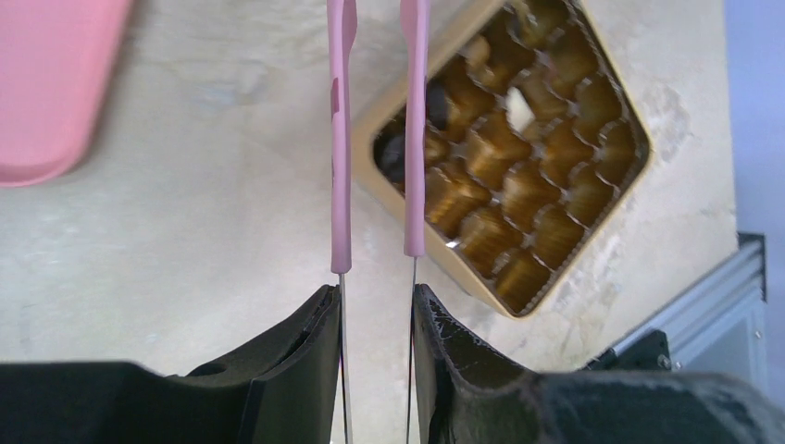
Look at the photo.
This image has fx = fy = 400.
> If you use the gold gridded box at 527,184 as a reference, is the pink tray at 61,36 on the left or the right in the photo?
left
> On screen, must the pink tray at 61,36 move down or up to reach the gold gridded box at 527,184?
down
